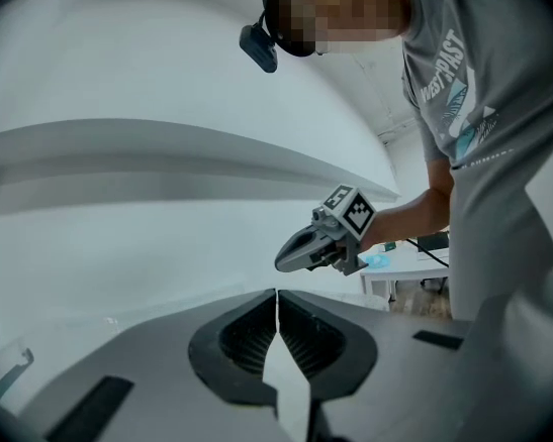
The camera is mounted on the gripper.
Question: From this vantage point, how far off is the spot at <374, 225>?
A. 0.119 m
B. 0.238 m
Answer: B

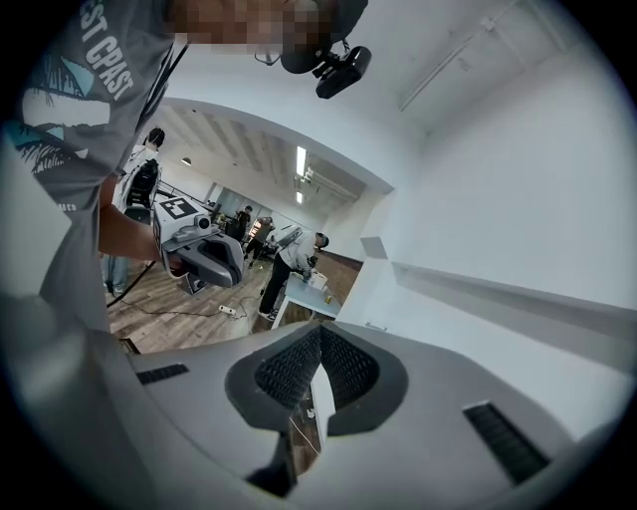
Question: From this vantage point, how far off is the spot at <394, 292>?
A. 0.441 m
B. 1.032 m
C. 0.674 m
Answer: B

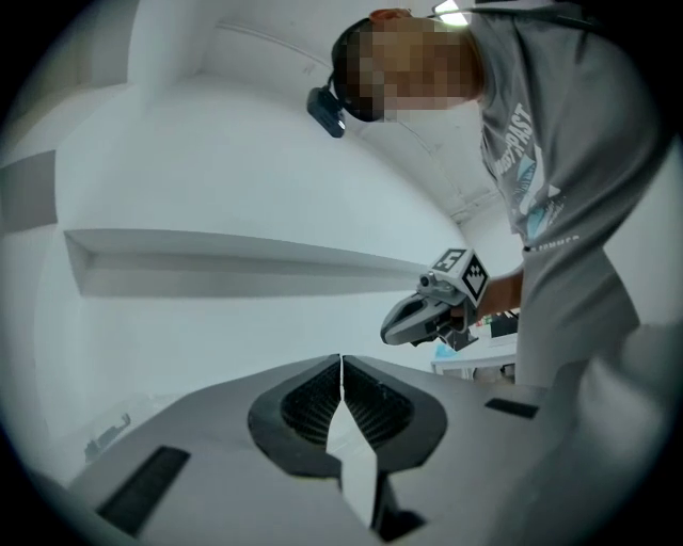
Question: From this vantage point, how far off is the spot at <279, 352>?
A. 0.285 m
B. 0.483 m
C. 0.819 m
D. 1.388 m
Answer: B

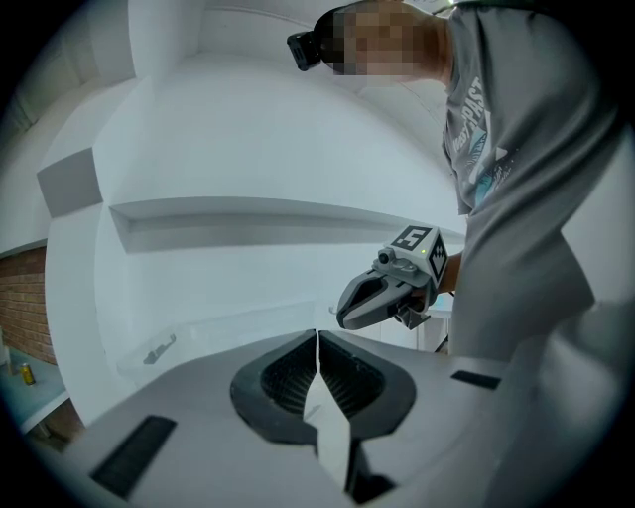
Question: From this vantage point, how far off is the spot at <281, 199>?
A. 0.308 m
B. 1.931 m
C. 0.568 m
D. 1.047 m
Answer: C

